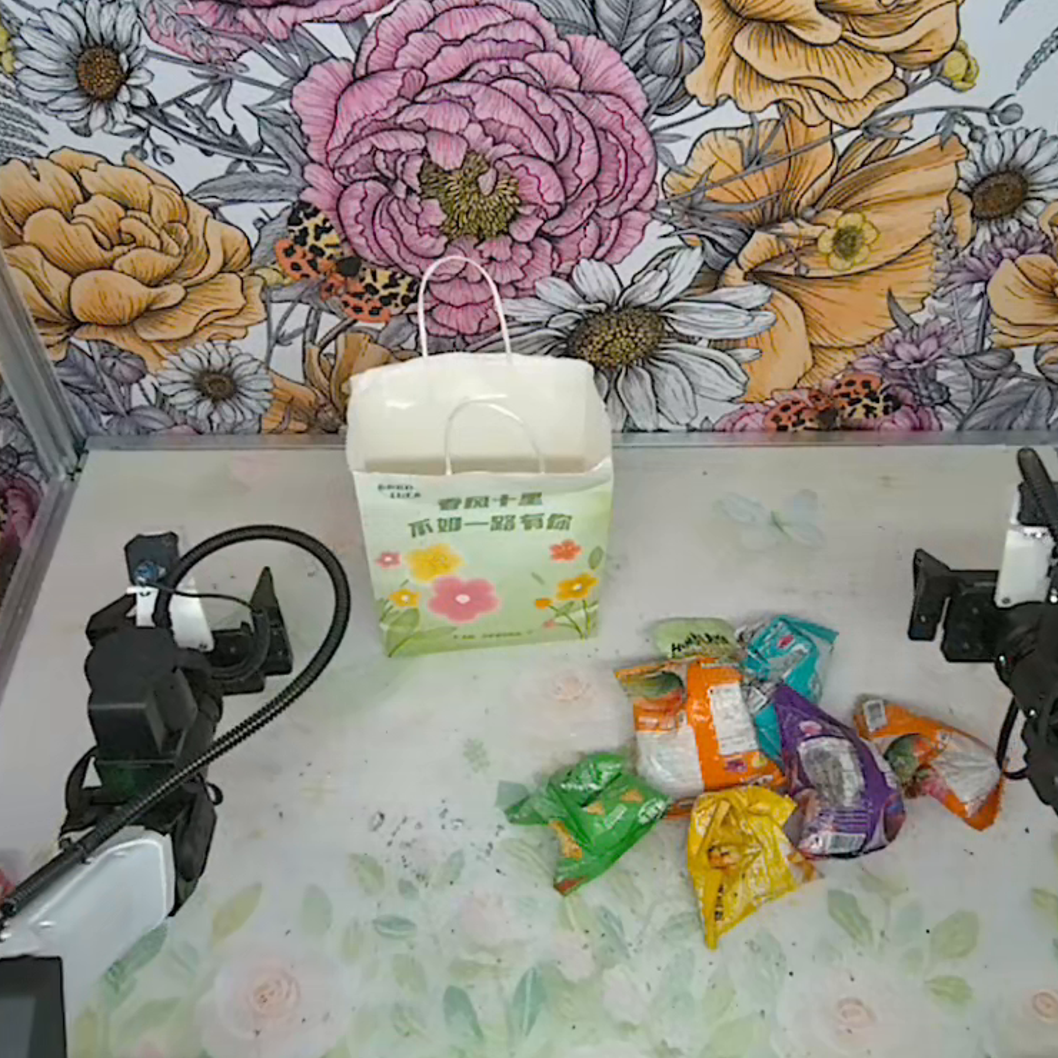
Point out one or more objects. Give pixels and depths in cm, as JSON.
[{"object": "yellow snack packet", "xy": [745, 859], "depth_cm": 85.3}, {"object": "green snack packet", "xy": [596, 812], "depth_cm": 86.8}]
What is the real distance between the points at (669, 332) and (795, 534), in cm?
25.4
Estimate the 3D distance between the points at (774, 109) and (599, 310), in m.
0.26
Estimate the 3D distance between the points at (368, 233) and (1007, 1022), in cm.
89.0
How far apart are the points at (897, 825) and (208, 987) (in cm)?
57.2
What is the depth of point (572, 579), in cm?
97.8
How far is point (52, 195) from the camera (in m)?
1.04
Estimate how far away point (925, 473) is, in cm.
123.5
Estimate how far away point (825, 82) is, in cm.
96.0
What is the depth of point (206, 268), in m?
1.10
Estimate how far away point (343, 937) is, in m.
0.88
